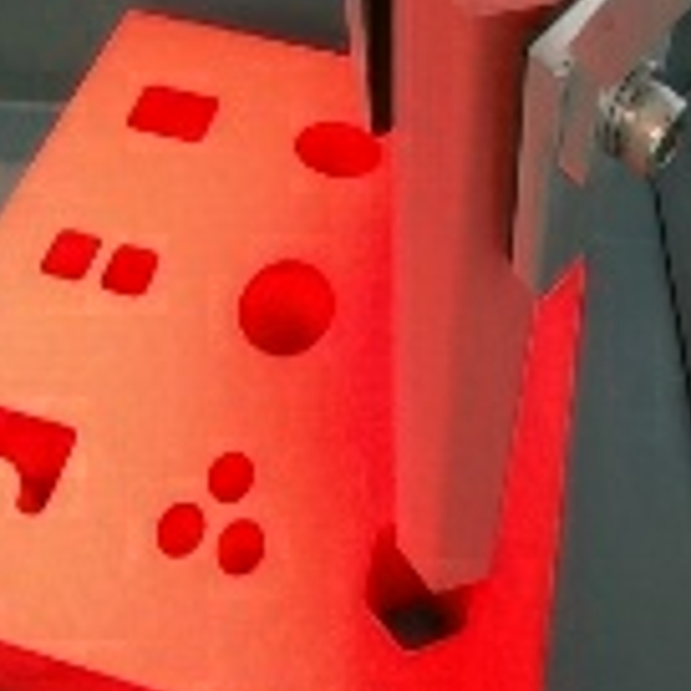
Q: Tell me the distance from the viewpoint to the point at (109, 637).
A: 24.6cm
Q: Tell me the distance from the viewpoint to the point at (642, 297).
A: 36.4cm
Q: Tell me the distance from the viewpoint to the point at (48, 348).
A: 29.9cm
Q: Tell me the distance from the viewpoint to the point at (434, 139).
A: 13.5cm
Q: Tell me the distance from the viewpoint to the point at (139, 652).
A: 24.3cm
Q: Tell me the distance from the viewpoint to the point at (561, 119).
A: 11.6cm
